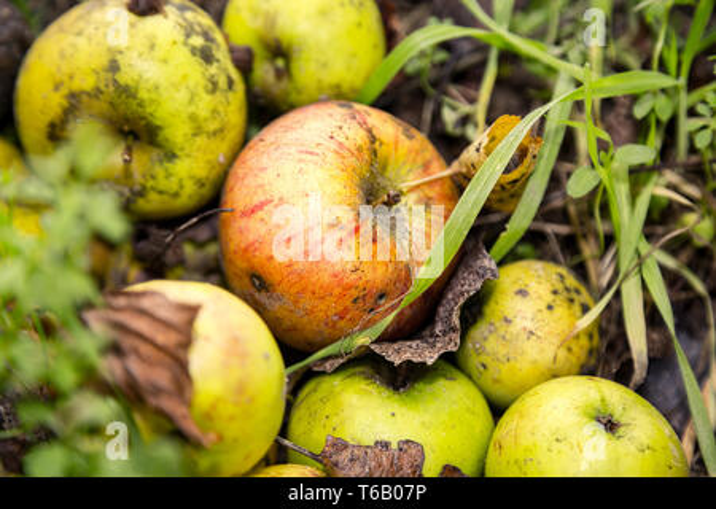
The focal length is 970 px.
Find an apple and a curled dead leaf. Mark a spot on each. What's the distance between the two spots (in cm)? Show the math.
Apple: pixel (331, 220), depth ~ 28.0 cm
Curled dead leaf: pixel (441, 320), depth ~ 29.6 cm
Gap in the image plane ~ 4.5 cm
Depth gap = 29.6 - 28.0 = 1.6 cm
Distance = sqrt(gap in the image plane**2 + depth gap**2) = sqrt(4.5**2 + 1.6**2) = 4.8 cm
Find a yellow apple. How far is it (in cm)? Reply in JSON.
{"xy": [395, 414], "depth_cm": 27.8}
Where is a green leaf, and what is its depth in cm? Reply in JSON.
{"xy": [538, 172], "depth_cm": 30.3}
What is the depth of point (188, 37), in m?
0.301
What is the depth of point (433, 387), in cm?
28.9
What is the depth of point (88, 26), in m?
0.295
